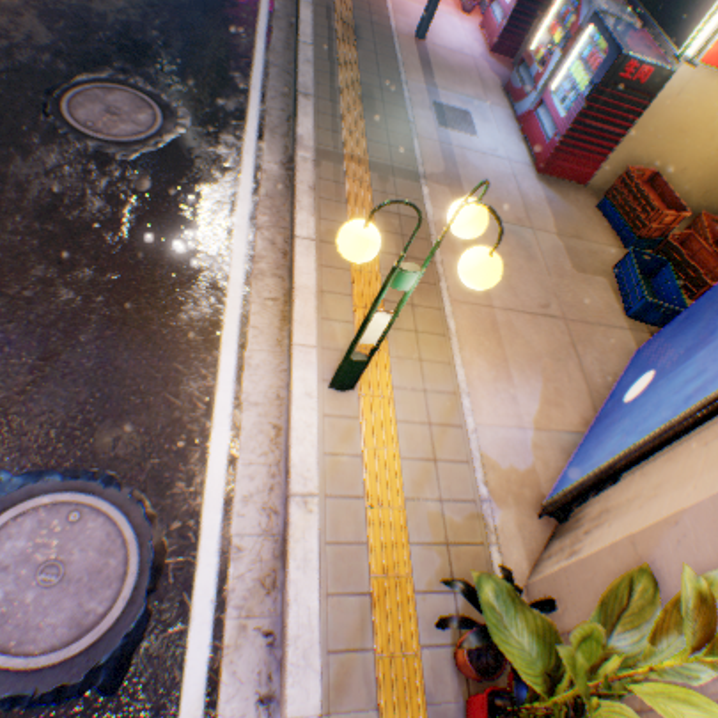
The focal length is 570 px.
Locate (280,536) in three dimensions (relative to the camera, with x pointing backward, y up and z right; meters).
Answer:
(-4.55, -1.31, -0.57)

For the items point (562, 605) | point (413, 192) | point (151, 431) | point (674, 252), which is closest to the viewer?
point (562, 605)

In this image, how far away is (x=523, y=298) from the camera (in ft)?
21.7

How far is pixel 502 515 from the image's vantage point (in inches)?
197

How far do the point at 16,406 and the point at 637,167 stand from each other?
8004mm

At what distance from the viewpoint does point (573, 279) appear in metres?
7.11

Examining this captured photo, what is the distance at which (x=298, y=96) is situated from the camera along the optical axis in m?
7.39

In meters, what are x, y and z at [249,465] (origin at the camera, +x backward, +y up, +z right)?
(-4.77, -0.82, -0.87)

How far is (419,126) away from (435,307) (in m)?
3.40

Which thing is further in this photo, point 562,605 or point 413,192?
point 413,192

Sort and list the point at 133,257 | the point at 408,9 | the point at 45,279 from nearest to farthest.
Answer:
the point at 45,279 → the point at 133,257 → the point at 408,9

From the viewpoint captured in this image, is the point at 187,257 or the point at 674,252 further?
the point at 674,252

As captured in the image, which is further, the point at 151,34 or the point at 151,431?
the point at 151,34

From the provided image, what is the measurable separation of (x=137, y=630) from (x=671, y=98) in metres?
8.38

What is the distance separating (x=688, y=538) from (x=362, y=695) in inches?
90.4

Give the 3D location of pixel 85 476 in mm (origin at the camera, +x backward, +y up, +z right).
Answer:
(-4381, -812, -1961)

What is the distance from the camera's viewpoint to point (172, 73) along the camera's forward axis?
7.16 m

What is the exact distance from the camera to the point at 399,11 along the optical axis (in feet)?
32.5

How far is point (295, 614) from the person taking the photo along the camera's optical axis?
4125 millimetres

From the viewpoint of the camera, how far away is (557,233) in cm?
756

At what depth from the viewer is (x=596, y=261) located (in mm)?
7487

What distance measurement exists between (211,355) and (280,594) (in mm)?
2060

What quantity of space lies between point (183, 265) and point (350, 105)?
370 cm
